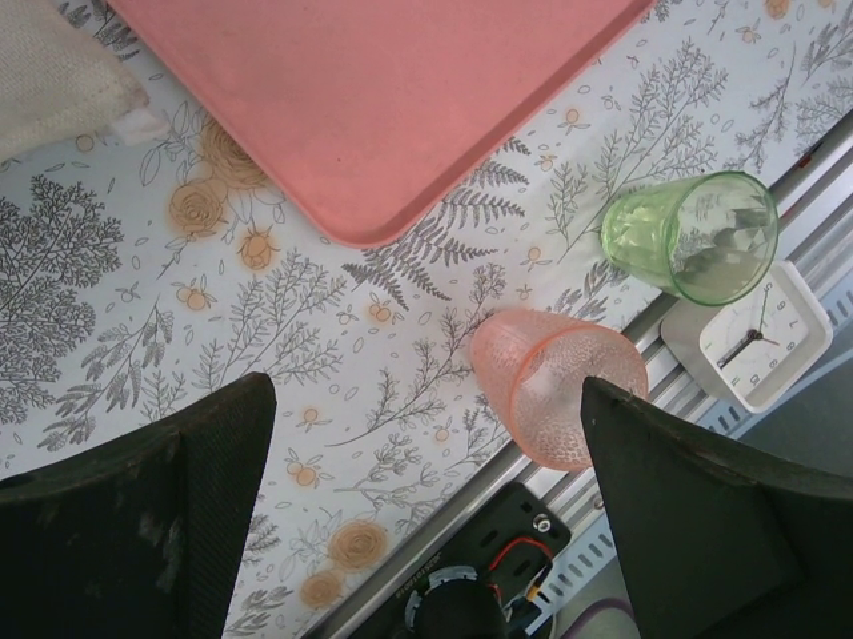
### Of the two sideways gaps around the small white clock at (755, 349), is the gap to the left border the larger one?
a: yes
b: no
a

### Where should a robot be, right or left of the small white clock at (755, 349), to pull it away from the side edge of the picture it's nearest?
a: right
b: left
b

